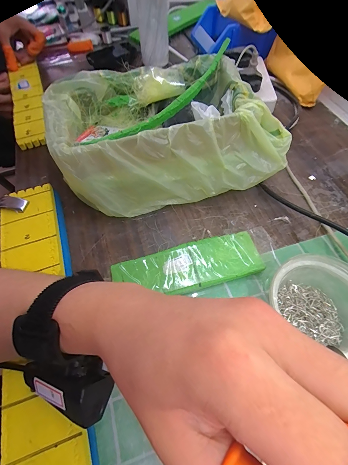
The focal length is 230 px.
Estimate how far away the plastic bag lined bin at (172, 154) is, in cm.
32.9
